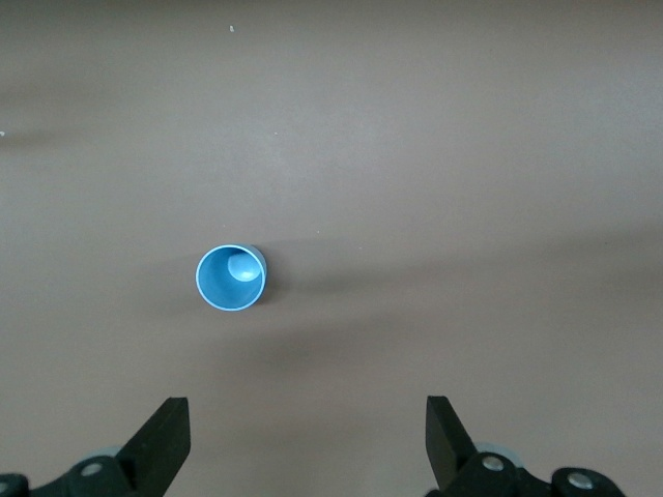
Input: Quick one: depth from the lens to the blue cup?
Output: roughly 55.7cm
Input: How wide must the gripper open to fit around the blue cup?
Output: roughly 9.3cm
